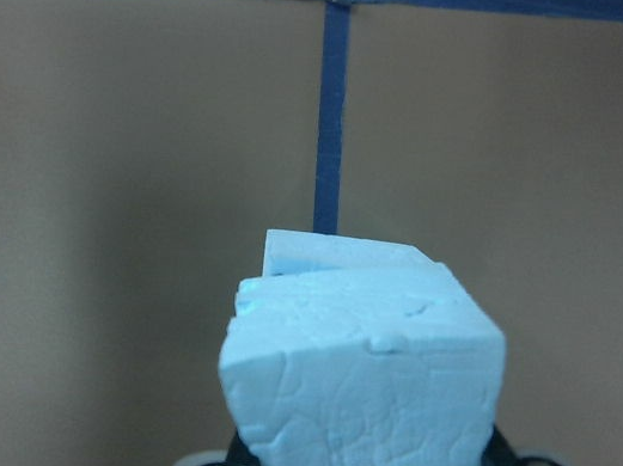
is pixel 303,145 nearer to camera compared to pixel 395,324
Nope
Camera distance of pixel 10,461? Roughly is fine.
9 inches
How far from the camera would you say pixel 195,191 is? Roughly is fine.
9 inches
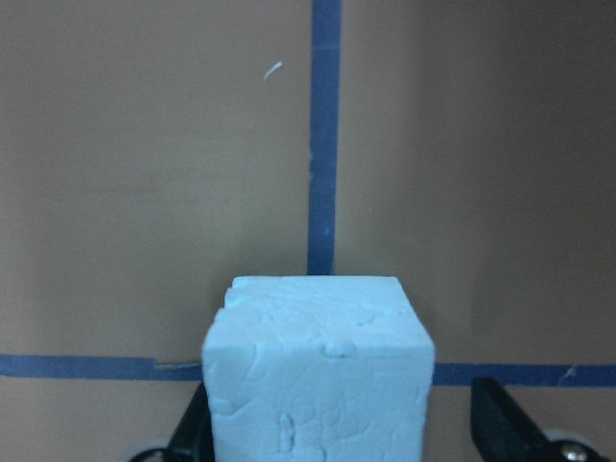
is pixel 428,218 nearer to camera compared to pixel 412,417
Nope
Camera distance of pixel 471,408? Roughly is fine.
5 inches
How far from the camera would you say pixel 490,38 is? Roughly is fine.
6 inches
